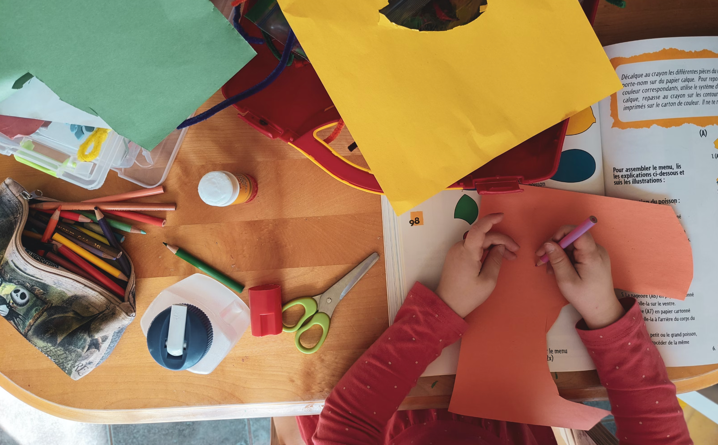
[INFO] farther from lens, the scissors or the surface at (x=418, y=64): the scissors
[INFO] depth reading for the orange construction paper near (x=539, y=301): 0.45m
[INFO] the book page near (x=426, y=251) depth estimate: 0.47m
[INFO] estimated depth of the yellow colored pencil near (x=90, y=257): 0.46m
